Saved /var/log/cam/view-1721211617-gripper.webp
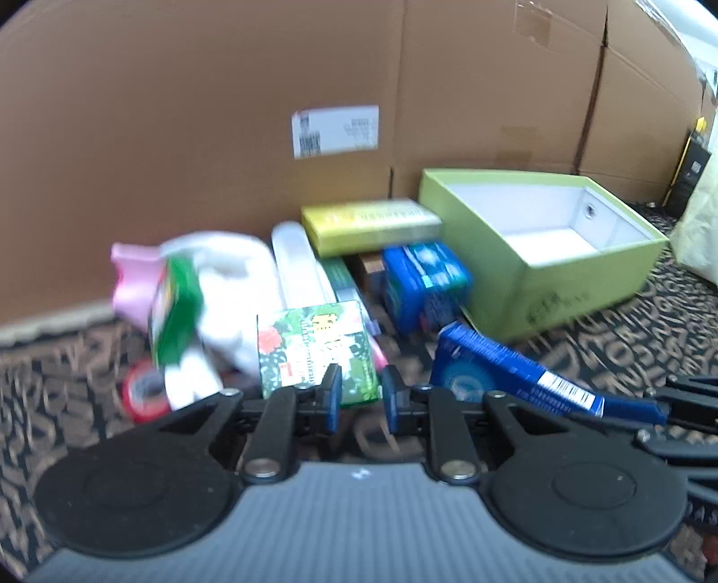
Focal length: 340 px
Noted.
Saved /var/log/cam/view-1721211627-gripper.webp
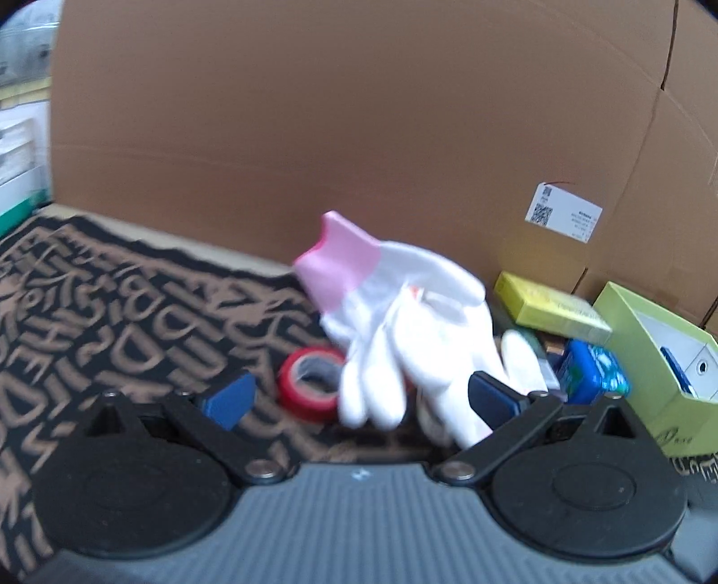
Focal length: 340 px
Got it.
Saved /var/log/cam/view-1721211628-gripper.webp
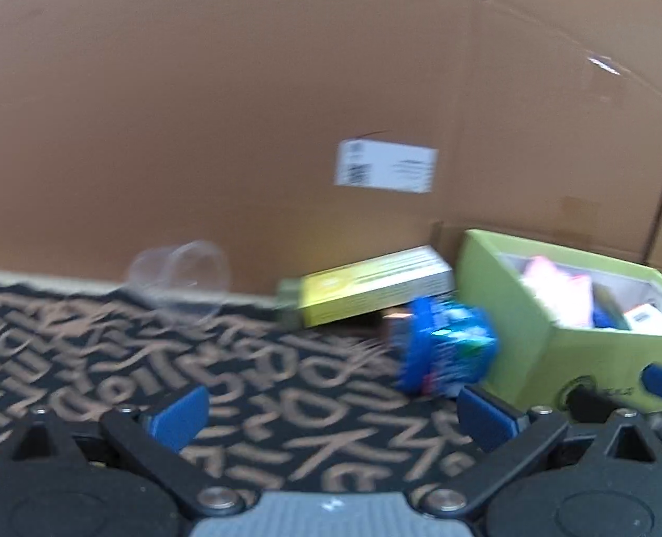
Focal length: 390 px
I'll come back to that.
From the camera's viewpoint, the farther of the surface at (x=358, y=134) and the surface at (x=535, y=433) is the surface at (x=358, y=134).
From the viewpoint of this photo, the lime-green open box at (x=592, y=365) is 214 millimetres away.
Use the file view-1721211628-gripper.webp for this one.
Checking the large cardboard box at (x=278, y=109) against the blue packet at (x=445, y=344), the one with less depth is the blue packet.
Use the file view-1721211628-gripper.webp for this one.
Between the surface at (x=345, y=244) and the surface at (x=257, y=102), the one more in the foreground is the surface at (x=257, y=102).
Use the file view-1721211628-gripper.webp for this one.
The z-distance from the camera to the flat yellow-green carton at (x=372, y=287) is 307 millimetres.
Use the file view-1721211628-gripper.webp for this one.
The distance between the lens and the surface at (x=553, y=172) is 341 millimetres.
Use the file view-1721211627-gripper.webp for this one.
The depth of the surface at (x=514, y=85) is 208 millimetres.
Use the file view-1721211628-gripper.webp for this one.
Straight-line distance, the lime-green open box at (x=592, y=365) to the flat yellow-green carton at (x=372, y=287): 178 millimetres.
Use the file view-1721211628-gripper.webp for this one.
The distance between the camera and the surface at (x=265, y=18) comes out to 259 millimetres.
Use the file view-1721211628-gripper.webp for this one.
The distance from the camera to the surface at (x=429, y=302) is 277 millimetres.
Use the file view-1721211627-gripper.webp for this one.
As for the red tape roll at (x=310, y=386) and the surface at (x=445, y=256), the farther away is the surface at (x=445, y=256).
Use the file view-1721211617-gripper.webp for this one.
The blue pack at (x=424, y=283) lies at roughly 248 millimetres from the camera.
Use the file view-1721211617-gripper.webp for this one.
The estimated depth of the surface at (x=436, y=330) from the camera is 272 millimetres.
